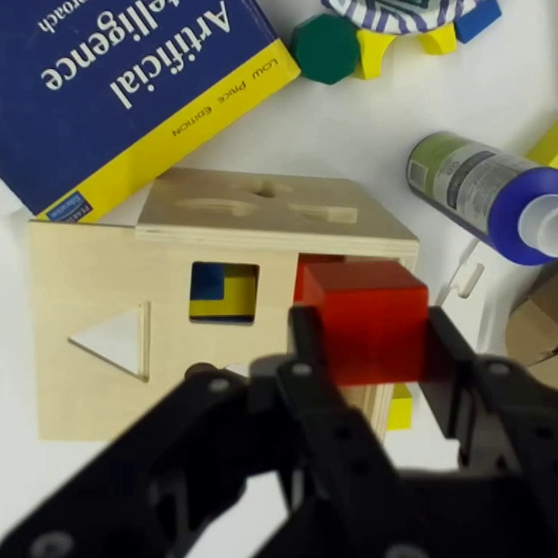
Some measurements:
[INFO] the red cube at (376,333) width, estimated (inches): 1.2
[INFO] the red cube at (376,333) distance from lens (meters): 0.157
